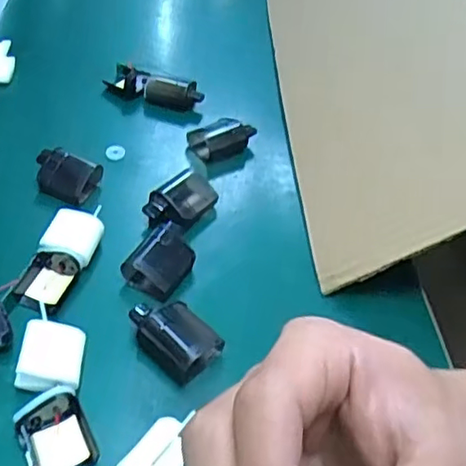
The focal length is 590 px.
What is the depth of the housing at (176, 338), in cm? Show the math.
Endpoints: (136, 305), (202, 371)
Actual size ≈ 5.9 cm
Apparent size = √((202 - 136)² + (371 - 305)²) = 93 px
Depth = focal length × actual size / apparent size = 590 × 5.9 / 93 = 37.4 cm
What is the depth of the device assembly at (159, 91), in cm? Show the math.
Endpoints: (103, 80), (199, 103)
Actual size ≈ 9.8 cm
Apparent size = √((199 - 103)² + (103 - 80)²) = 99 px
Depth = focal length × actual size / apparent size = 590 × 9.8 / 99 = 58.4 cm
